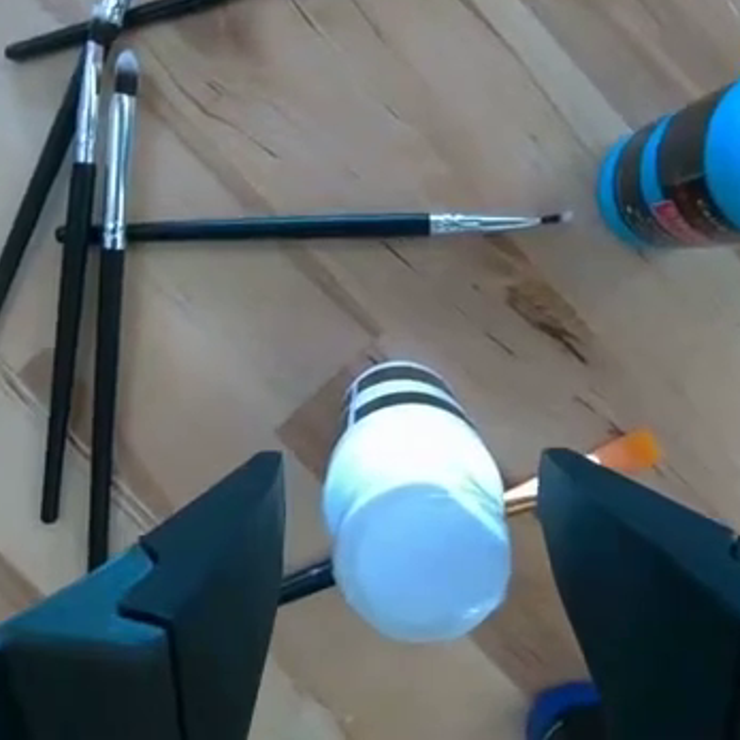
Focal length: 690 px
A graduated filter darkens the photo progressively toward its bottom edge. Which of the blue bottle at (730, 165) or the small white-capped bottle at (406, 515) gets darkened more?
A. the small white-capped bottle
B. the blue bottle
A.
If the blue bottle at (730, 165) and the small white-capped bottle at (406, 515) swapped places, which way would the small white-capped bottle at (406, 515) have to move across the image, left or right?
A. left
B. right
B.
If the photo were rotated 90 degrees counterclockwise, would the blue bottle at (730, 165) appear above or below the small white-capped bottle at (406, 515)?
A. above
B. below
A.
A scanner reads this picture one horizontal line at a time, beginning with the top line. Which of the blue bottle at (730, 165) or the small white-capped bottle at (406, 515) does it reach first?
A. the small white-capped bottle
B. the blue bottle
B.
